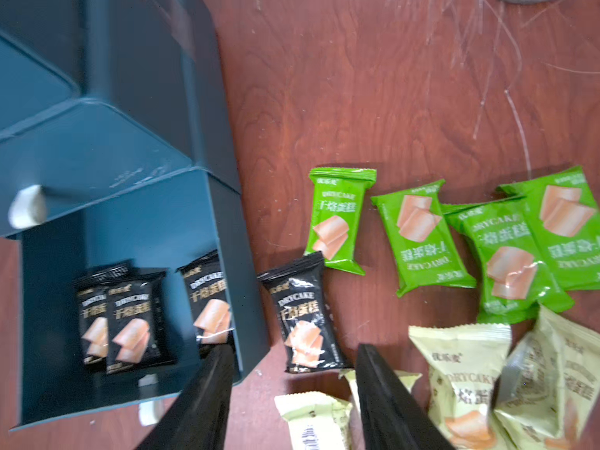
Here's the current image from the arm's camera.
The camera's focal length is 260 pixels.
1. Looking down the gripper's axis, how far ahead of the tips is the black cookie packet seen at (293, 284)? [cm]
8.9 cm ahead.
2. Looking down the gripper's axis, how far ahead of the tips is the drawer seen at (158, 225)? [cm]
16.2 cm ahead.
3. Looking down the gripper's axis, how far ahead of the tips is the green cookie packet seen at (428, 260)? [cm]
8.6 cm ahead.
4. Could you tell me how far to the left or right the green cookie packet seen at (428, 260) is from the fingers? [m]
Roughly 0.089 m right for the green cookie packet seen at (428, 260).
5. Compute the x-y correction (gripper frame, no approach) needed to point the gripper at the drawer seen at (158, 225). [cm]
To line the gripper up with the drawer seen at (158, 225) in its own frame, it should move 13.9 cm left and 3.7 cm down.
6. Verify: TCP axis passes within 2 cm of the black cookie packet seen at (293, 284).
Nope
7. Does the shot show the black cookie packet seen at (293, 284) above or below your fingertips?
The black cookie packet seen at (293, 284) appears above the fingertips in the shot.
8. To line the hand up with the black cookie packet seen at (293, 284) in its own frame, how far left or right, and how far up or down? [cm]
To line the gripper up with the black cookie packet seen at (293, 284) in its own frame, it should move 0.4 cm left and 4.1 cm down.
